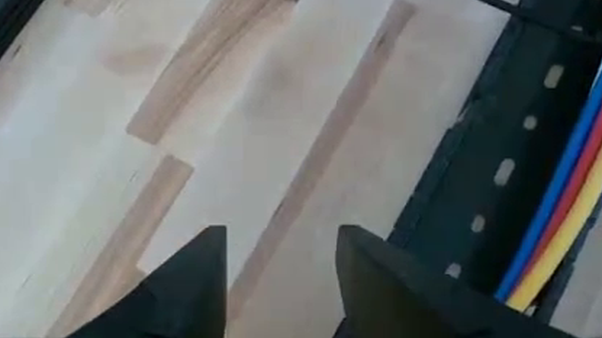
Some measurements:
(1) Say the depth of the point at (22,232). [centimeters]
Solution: 21.5 centimeters, roughly.
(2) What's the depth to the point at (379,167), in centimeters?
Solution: I'd say 21.3 centimeters.
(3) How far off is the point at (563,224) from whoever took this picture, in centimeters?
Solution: The depth is 18.3 centimeters.
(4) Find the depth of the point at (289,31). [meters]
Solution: Around 0.239 meters.
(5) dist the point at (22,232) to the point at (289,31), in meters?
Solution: Around 0.166 meters.
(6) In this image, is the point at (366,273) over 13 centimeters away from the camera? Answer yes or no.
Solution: No
